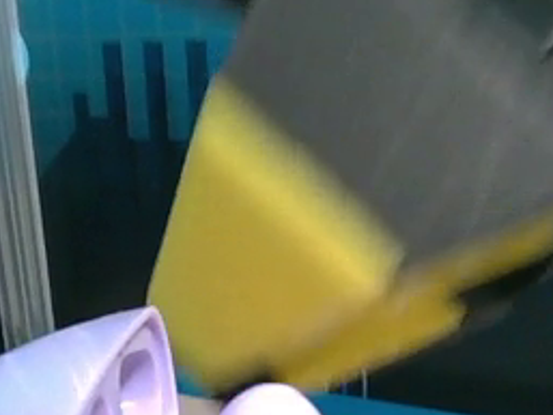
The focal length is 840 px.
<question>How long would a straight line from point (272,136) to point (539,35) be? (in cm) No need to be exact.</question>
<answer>About 4 cm.</answer>
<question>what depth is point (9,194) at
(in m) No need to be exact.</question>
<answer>About 0.82 m.</answer>
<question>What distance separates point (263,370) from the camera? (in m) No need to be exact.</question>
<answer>About 0.12 m.</answer>
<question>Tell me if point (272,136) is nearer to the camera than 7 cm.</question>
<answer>No.</answer>
